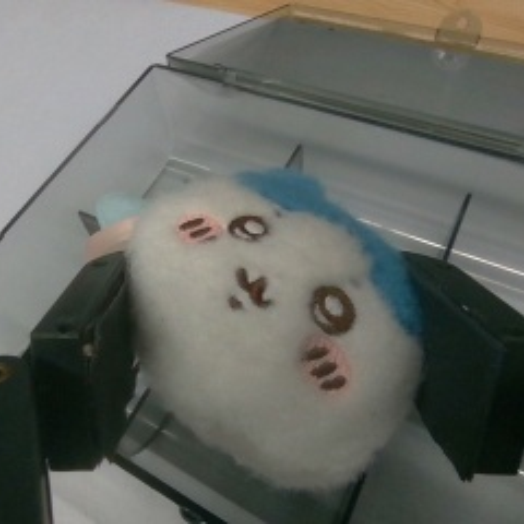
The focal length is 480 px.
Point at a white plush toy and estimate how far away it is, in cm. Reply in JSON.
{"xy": [274, 298], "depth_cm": 7.1}
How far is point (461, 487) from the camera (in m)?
0.131
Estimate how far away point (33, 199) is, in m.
0.150
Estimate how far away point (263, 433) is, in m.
0.072
